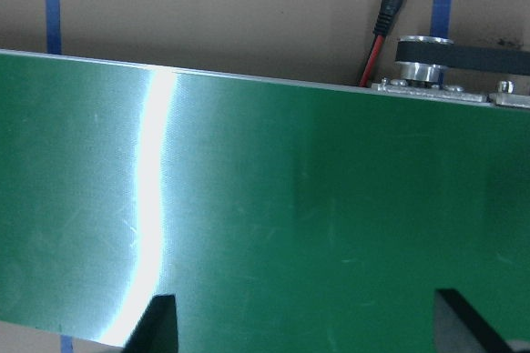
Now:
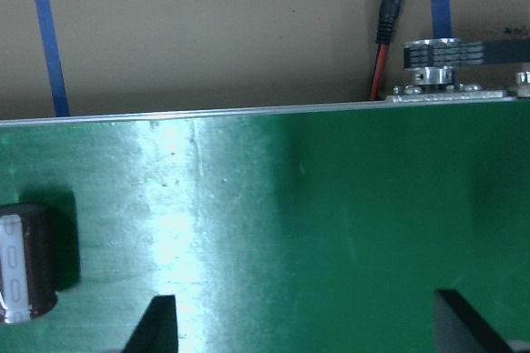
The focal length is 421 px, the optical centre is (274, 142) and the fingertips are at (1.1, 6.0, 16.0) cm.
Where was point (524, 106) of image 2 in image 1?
[500, 114]
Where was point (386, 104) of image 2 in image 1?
[372, 91]
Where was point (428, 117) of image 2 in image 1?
[410, 110]
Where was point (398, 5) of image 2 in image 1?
out of view
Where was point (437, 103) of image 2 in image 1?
[419, 97]
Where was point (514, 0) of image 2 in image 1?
[513, 13]
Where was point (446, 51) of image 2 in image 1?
[438, 50]
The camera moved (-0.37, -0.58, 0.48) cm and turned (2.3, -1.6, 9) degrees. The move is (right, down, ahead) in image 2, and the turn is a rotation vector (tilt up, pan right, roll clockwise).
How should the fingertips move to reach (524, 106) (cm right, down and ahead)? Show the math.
In image 1: (500, 114)
Lens distortion: small
With the camera's turn undone = (500, 114) rotated by (-2.3, 1.6, -9) degrees = (509, 94)
Parallax in x = 509 - 524 = -15 px
Pixels from centre = 509 - 274 = 235 px
Depth = (focal length * move right - pixels from centre * move ahead) / parallax = (421 * (-0.37) - 235 * 0.48) / (-15) = (-155.77 - 112.8) / (-15) = -268.57 / (-15) = 17.9 cm
Right of the camera = (x - centre x) * depth / focal length = (524 - 274) * 17.9 / 421 = 10.6 cm
Down from the camera = (y - centre y) * depth / focal length = (106 - 142) * 17.9 / 421 = -1.5 cm
From the fingertips = (right, down, depth) - fingertips = (10.6, -1.5, 17.9) - (1.1, 6.0, 16.0) = (9.5, -7.5, 1.9) cm
Between the fingers? no
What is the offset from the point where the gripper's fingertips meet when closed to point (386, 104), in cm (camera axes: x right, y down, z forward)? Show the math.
In image 1: (372, 91)
Lens distortion: small
With the camera's turn undone = (372, 91) rotated by (-2.3, 1.6, -9) degrees = (376, 92)
Parallax in y = 92 - 104 = -12 px
Pixels from centre = 92 - 142 = -50 px
Depth = (focal length * move down - pixels from centre * move ahead) / parallax = (421 * (-0.58) - (-50) * 0.48) / (-12) = (-244.18 - (-24)) / (-12) = -220.18 / (-12) = 18.3 cm
Right of the camera = (x - centre x) * depth / focal length = (386 - 274) * 18.3 / 421 = 4.9 cm
Down from the camera = (y - centre y) * depth / focal length = (104 - 142) * 18.3 / 421 = -1.7 cm
From the fingertips = (right, down, depth) - fingertips = (4.9, -1.7, 18.3) - (1.1, 6.0, 16.0) = (3.8, -7.7, 2.3) cm
Between the fingers? no
